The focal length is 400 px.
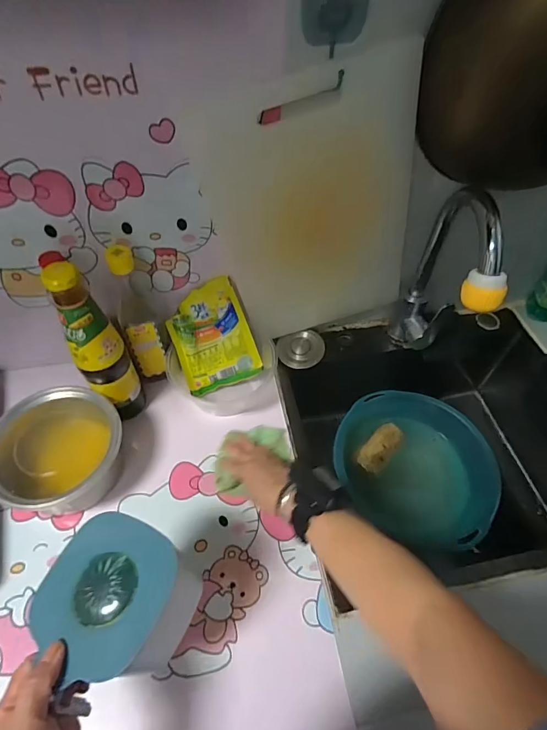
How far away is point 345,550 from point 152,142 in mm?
473

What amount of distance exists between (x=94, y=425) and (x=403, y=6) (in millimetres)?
608

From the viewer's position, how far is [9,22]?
0.344 metres

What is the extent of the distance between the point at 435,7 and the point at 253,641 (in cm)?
68.0

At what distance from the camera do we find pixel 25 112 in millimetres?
394

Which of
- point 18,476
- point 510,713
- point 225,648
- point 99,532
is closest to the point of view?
point 510,713

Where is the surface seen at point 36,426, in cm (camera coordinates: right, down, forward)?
(-31.1, 8.1, 52.7)

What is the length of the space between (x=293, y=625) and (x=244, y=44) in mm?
623

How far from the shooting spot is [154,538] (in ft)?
1.142

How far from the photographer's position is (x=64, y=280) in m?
0.429

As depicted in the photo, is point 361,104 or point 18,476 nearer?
point 361,104

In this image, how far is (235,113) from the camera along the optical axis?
0.431m

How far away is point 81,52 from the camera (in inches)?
14.54

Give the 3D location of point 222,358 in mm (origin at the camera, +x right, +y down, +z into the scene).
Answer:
(-82, -10, 641)

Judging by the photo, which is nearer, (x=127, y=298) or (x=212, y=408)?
(x=127, y=298)

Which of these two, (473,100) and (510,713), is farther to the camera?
(473,100)

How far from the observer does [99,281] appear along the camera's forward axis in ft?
1.847

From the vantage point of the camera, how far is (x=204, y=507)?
21.49 inches

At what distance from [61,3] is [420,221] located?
1.622 feet

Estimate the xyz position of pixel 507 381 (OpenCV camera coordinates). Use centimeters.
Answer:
(46.2, 3.3, 79.2)

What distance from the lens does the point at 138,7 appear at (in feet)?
1.152

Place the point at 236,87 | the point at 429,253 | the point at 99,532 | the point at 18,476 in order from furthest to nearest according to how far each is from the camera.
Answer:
1. the point at 429,253
2. the point at 18,476
3. the point at 236,87
4. the point at 99,532

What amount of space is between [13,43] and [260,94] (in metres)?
0.226
